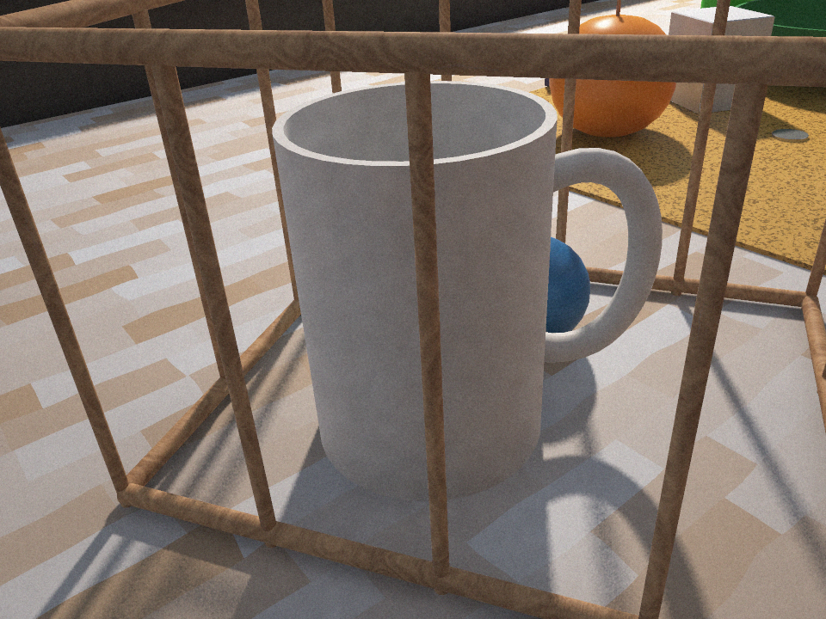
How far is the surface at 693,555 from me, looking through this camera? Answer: Along the camera's viewing axis, the surface at 693,555 is 19.3 cm out.
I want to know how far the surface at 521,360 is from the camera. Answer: From the lens, the surface at 521,360 is about 20.1 cm away.
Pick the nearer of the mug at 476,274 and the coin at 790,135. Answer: Between the mug at 476,274 and the coin at 790,135, the one more in the foreground is the mug.
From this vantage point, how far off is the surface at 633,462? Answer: The surface at 633,462 sits 22.4 cm from the camera.
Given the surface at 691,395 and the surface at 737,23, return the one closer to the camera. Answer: Of the two, the surface at 691,395 and the surface at 737,23, the one nearest the camera is the surface at 691,395.
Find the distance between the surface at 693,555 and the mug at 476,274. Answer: The segment joining the surface at 693,555 and the mug at 476,274 has a length of 9.8 cm.
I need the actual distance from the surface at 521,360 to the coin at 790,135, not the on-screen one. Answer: distance from the surface at 521,360 to the coin at 790,135 is roughly 36.2 cm
